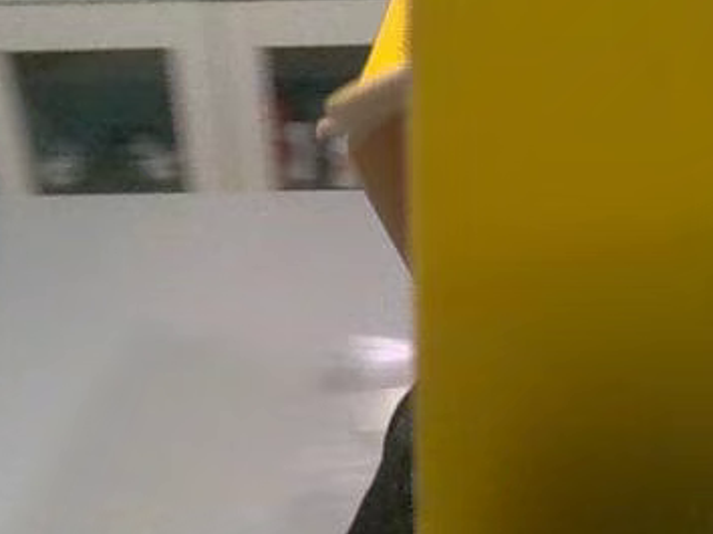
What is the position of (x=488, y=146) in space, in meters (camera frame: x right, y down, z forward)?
(0.008, -0.007, 0.051)

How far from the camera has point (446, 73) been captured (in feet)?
0.167

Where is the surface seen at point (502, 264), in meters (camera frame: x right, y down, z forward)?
(0.009, 0.000, 0.051)

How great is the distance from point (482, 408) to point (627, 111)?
0.067 ft

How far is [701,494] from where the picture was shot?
0.050 meters

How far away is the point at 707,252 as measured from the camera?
4.9 cm

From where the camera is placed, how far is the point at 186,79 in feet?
3.750

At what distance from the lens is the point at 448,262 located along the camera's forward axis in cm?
5.1

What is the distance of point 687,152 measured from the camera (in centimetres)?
4.9

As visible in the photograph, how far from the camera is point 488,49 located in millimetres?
50

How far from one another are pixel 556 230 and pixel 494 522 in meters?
0.020

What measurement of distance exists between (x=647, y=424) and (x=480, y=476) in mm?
11

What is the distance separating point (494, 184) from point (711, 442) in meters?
0.021

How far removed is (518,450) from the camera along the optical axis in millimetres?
52

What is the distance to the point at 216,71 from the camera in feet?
3.735

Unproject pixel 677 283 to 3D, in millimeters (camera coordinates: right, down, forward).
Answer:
(20, 1, 49)
